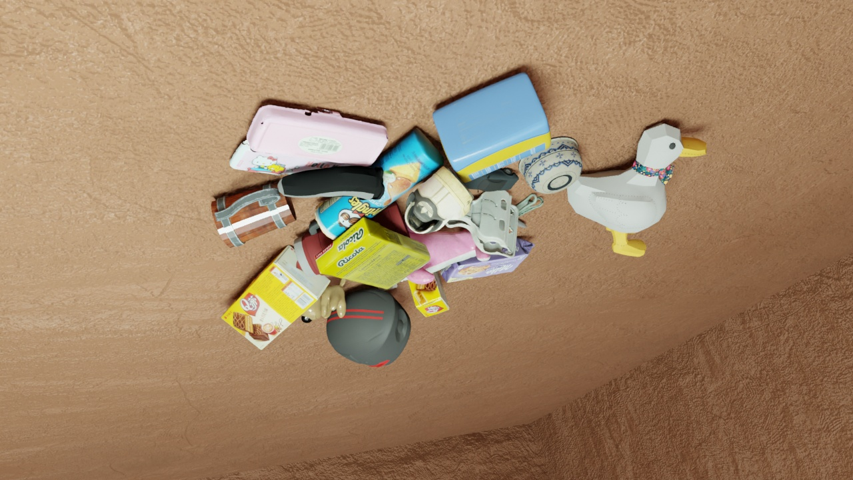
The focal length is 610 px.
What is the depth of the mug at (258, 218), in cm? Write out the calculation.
Edges: (216, 228), (289, 198)
True size ≈ 12.2 cm
Apparent size = √((289 - 216)² + (228 - 198)²) = 79 px
Depth = focal length · true size / apparent size = 610 · 12.2 / 79 = 94.2 cm
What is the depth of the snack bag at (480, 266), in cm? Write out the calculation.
Edges: (443, 280), (533, 245)
True size ≈ 21.7 cm
Apparent size = √((533 - 443)² + (280 - 245)²) = 97 px
Depth = focal length · true size / apparent size = 610 · 21.7 / 97 = 136.5 cm
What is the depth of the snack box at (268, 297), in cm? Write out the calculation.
Edges: (293, 248), (225, 322)
True size ≈ 19.8 cm
Apparent size = √((293 - 225)² + (322 - 248)²) = 100 px
Depth = focal length · true size / apparent size = 610 · 19.8 / 100 = 120.8 cm
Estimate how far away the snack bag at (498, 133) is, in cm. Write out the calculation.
Edges: (443, 148), (542, 106)
True size ≈ 17.1 cm
Apparent size = √((542 - 443)² + (148 - 106)²) = 108 px
Depth = focal length · true size / apparent size = 610 · 17.1 / 108 = 96.6 cm
